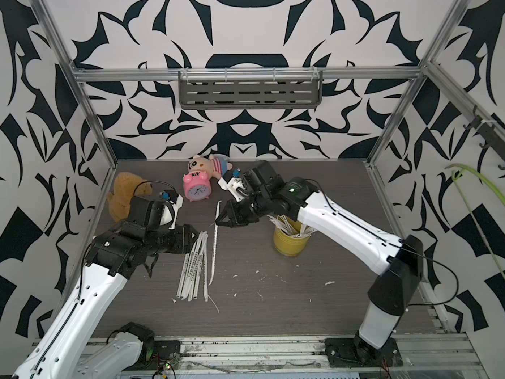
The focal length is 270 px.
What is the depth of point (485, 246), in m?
0.696
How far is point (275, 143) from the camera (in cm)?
121.2
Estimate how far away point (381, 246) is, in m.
0.472
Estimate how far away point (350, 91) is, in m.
1.023
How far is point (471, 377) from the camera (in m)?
0.729
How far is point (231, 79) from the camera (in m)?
0.938
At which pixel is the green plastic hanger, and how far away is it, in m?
(456, 175), 0.797 m
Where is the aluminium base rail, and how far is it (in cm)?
(431, 353), 77.5 cm
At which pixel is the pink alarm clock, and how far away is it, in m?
(197, 184), 1.043 m
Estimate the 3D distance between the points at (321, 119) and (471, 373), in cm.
91.7
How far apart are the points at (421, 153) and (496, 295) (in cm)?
47.8
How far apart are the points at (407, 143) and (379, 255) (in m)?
0.770
